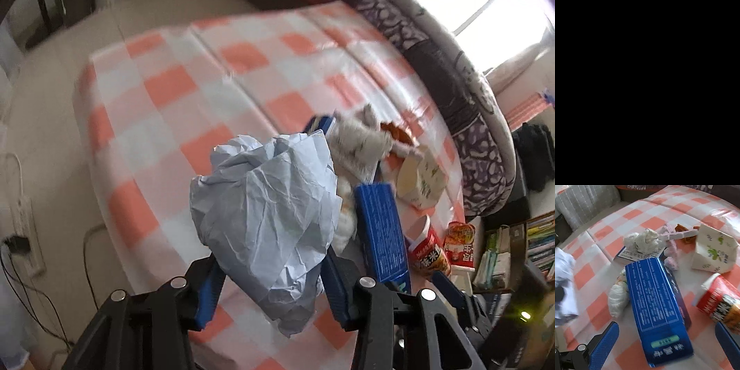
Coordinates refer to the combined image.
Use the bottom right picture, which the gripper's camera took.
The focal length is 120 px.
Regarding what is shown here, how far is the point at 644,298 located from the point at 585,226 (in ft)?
4.333

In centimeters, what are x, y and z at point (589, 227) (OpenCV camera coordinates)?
(-62.5, -53.3, 105.7)

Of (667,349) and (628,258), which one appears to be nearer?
(667,349)

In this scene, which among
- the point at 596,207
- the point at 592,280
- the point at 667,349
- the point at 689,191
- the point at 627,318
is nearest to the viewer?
the point at 667,349

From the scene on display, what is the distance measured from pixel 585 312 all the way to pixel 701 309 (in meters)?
0.213

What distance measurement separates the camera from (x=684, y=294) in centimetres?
18.3

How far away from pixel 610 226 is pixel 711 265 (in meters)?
0.326

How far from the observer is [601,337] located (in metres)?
0.081

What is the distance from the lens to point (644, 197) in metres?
0.842

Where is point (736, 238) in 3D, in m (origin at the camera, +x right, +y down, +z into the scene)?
(0.213, -0.106, 0.221)

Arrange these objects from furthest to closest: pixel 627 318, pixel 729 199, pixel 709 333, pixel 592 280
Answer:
pixel 729 199, pixel 592 280, pixel 627 318, pixel 709 333

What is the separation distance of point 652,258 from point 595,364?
0.517 ft

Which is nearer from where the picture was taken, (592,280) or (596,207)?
(592,280)

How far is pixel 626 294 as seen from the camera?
0.176m

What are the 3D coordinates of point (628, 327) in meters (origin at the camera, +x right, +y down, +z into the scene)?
(-0.032, 0.077, 0.176)

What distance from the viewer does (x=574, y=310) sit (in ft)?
0.430

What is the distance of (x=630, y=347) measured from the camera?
158mm

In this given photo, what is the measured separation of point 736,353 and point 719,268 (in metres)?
0.161

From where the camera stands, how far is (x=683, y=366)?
0.126 meters

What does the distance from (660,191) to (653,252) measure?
474mm

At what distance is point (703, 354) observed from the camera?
0.127m

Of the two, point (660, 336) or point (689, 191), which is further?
point (689, 191)

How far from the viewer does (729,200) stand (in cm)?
33.0
